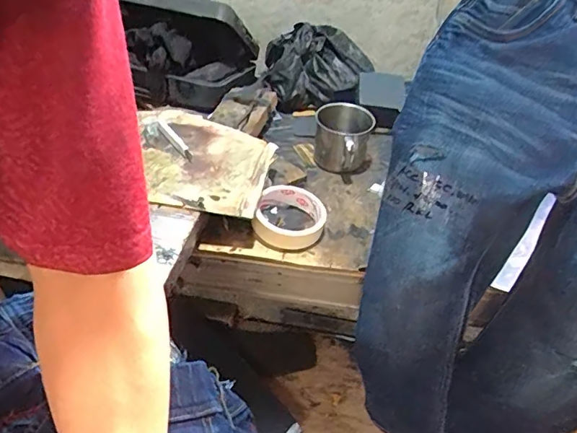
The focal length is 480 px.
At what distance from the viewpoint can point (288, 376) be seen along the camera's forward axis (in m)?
1.343

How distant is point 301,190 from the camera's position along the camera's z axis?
0.611m

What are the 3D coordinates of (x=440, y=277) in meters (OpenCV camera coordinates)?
(0.146, 0.058, 0.456)

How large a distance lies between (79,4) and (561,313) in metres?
0.473

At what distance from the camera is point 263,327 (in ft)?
4.820

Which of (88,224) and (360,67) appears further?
(360,67)

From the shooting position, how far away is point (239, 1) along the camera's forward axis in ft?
3.295

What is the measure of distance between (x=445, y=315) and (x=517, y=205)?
0.143 meters

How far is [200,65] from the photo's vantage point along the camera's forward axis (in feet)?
2.595

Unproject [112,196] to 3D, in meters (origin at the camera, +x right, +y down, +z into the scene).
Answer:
(-0.096, -0.011, 0.258)

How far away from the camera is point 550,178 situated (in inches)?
15.24

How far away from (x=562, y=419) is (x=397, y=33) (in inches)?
30.09

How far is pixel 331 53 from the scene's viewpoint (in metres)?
0.829

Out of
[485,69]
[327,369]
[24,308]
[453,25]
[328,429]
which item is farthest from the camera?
[327,369]

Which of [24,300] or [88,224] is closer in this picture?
[88,224]

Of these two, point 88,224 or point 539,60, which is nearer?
point 88,224

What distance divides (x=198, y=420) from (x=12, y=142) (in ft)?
0.848

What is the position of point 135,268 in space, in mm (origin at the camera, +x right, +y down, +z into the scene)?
(-91, 31, 285)

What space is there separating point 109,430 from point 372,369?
16.12 inches

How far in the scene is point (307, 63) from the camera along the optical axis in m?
0.824

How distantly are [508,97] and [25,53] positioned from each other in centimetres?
40.2

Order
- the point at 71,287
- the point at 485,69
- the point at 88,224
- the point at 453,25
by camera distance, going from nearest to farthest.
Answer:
the point at 88,224, the point at 71,287, the point at 485,69, the point at 453,25

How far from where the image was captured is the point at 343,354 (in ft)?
4.574
